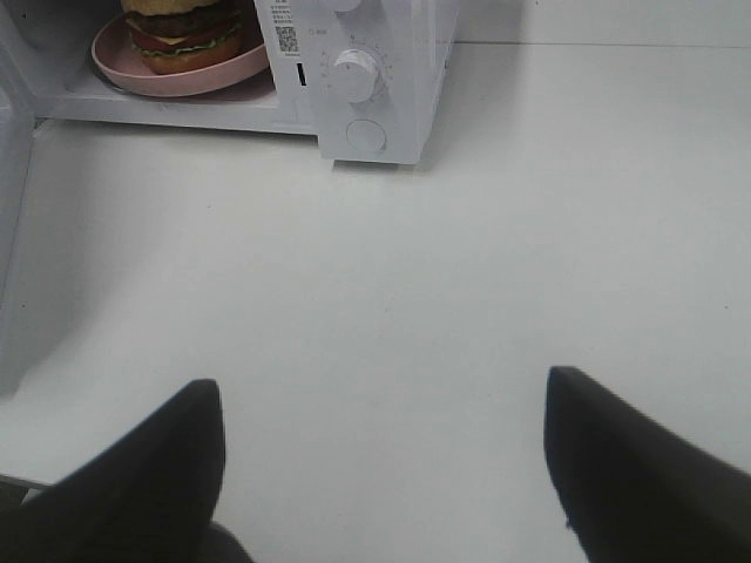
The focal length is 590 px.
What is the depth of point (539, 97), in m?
0.590
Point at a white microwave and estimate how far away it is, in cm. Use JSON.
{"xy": [353, 79], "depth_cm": 44.1}
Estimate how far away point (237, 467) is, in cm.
37.0
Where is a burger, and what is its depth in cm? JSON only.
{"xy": [181, 35], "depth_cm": 51.1}
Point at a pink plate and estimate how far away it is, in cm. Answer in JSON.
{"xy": [113, 53], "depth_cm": 59.1}
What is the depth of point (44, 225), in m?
0.526
